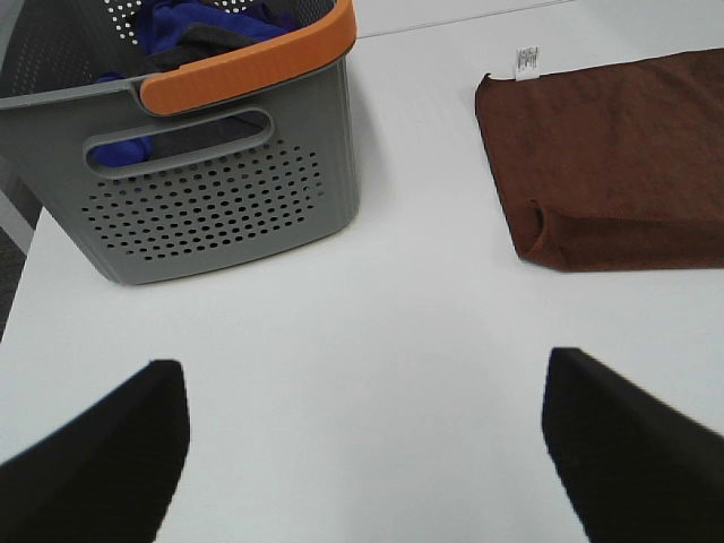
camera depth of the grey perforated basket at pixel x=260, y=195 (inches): 16.4
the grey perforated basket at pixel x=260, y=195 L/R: left
